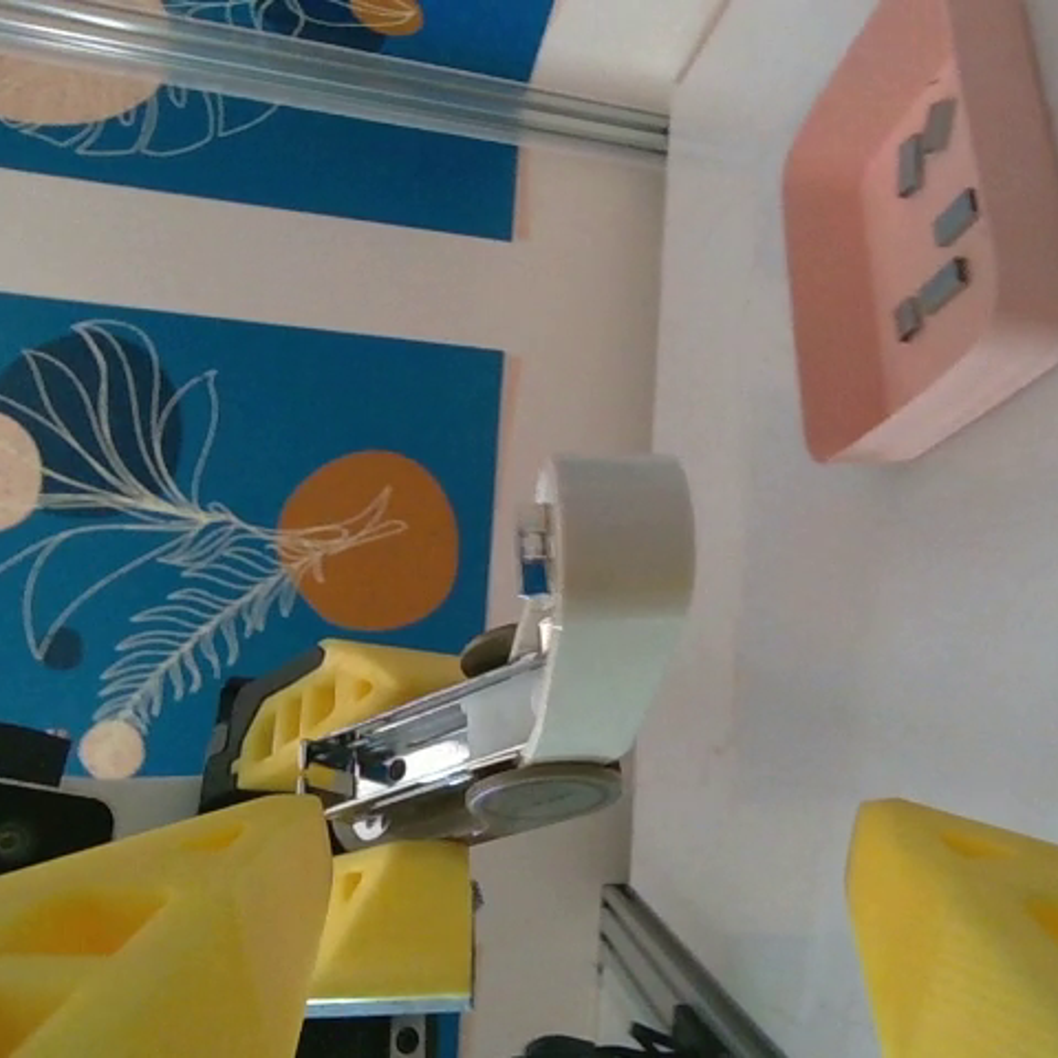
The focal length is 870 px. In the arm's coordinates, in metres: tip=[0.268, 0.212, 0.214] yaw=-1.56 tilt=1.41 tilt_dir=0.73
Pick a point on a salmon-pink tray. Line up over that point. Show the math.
Salmon-pink tray: pixel (1012, 331)
Where the gripper would land: right of the picture
Gap right in the picture ≈ -0.104 m
Gap up in the picture ≈ 0.161 m
Picture right, in the arm's axes = (cos(yaw), sin(yaw)) = (cos(-1.56), sin(-1.56)) = (0.011, -1.000)
Picture up, in the arm's axes = (-sin(yaw), cos(yaw)) = (1.000, 0.011)
Move = gap right × picture right + gap up × picture up = -0.104 × (0.011, -1.000) + 0.161 × (1.000, 0.011) = (0.160, 0.106) m
Goal = tip + move = (0.268, 0.212) + (0.160, 0.106) = (0.428, 0.318) m
Distance to move = √(0.160² + 0.106²) = 0.192 m
Lined up before the move (within 0.02 m)? 0.192 ≥ 0.02, so no
